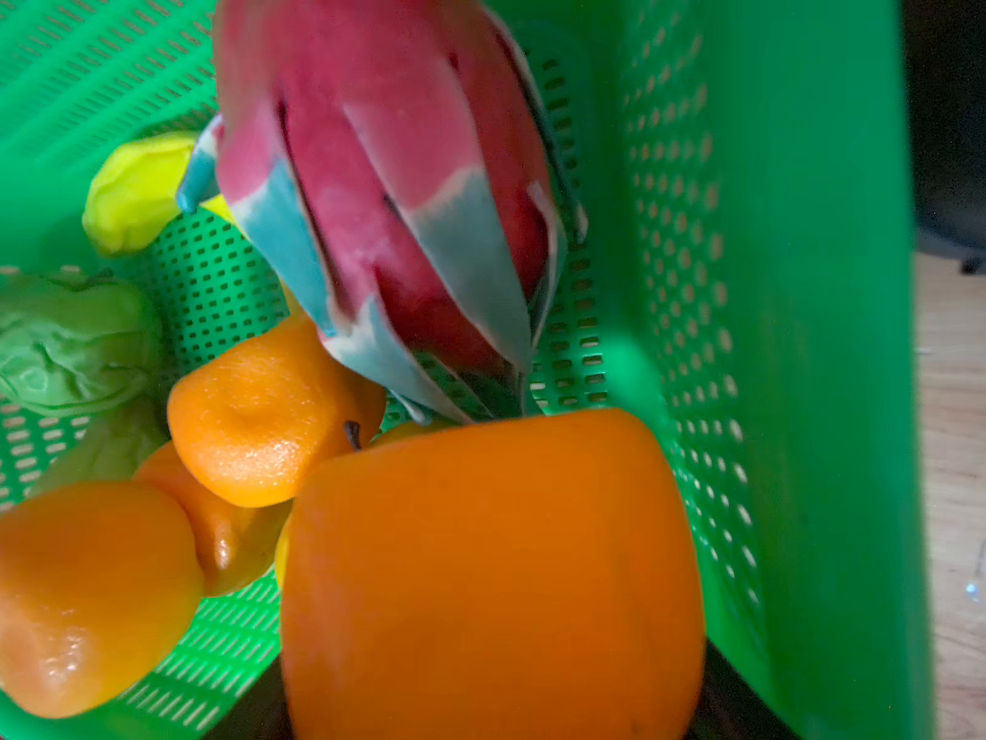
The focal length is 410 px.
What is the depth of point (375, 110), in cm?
8.4
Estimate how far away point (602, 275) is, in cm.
15.1
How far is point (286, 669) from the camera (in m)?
0.059
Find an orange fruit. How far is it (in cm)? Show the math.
Pixel: (78, 579)
Edge pixels: (30, 500), (134, 683)
Size in pixels = √((134 − 30)² + (683 − 500)²) = 210 px
Physical size ≈ 7.5 cm
Depth = focal length × physical size / size in pixels = 410 × 7.5 / 210 = 14.6 cm
